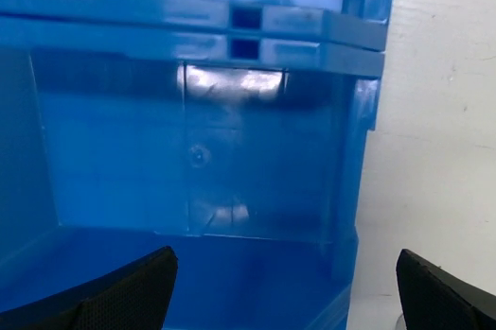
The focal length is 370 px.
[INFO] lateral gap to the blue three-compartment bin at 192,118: left: 71 mm
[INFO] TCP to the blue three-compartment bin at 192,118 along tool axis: 134 mm
